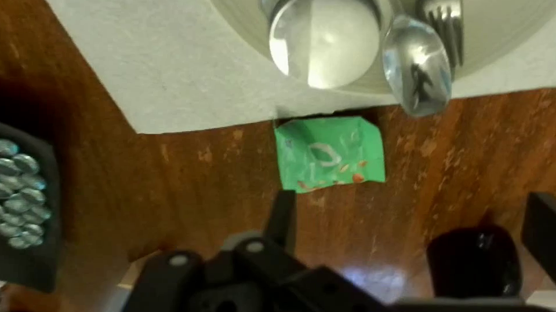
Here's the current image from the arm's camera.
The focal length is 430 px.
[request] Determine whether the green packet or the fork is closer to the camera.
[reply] The fork.
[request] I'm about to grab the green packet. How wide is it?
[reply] 8.2 cm.
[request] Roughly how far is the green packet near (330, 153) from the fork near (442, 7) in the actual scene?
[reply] 13.5 cm.
